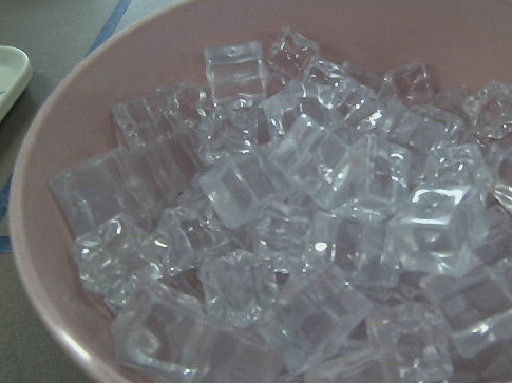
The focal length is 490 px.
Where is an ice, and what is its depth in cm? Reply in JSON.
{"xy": [317, 309], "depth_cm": 14.8}
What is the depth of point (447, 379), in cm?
14.4
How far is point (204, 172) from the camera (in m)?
0.19
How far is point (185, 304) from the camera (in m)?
0.14
